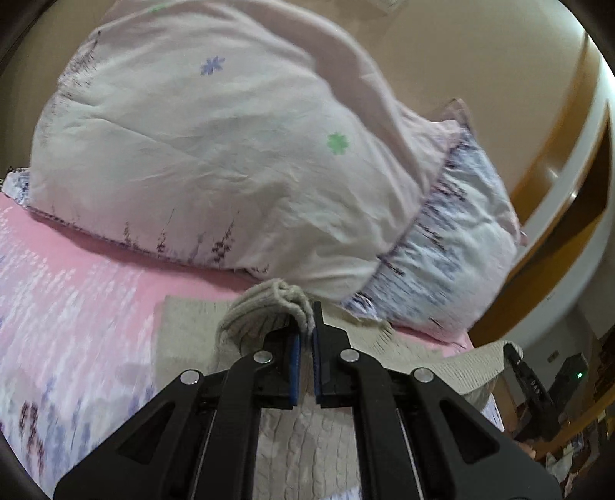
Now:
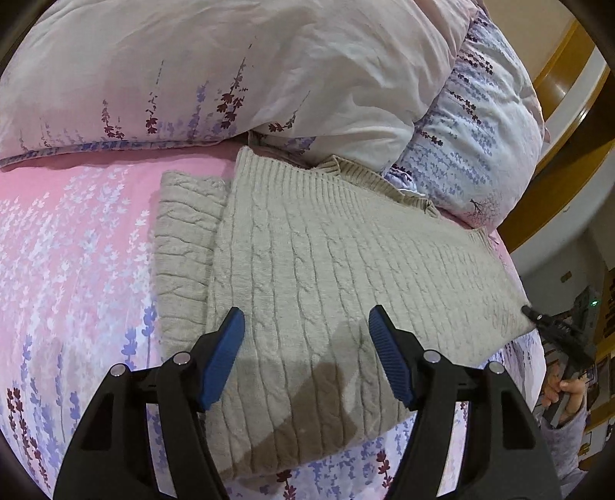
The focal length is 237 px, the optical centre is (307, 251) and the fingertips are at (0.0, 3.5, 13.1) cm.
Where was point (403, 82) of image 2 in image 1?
[362, 236]
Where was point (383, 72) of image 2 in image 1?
[344, 230]
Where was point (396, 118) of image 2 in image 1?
[359, 259]
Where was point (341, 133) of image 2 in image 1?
[307, 277]
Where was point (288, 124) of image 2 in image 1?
[263, 270]
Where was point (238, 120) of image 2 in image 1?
[227, 260]
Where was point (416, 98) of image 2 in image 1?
[378, 243]
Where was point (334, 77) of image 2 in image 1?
[302, 239]
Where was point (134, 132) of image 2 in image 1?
[147, 248]
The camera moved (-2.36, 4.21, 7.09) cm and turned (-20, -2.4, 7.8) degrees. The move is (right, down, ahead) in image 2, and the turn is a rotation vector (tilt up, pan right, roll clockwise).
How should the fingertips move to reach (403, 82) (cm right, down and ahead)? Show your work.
Match in image 1: (362, 236)
Lens distortion: too large to triangulate
Estimated depth: about 16.6 cm
Right of the camera: about 8.9 cm
Down from the camera: about -15.7 cm
From the fingertips = (right, down, depth) - fingertips = (8.9, -15.7, 16.6) - (0.0, 3.5, 13.1) = (8.9, -19.2, 3.5) cm
Between the fingers? no
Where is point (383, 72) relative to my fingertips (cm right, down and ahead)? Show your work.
Match in image 1: (344, 230)
Lens distortion: too large to triangulate
Estimated depth: about 15.0 cm
Right of the camera: about 6.4 cm
Down from the camera: about -15.1 cm
From the fingertips = (right, down, depth) - fingertips = (6.4, -15.1, 15.0) - (0.0, 3.5, 13.1) = (6.4, -18.6, 1.9) cm
Between the fingers? no
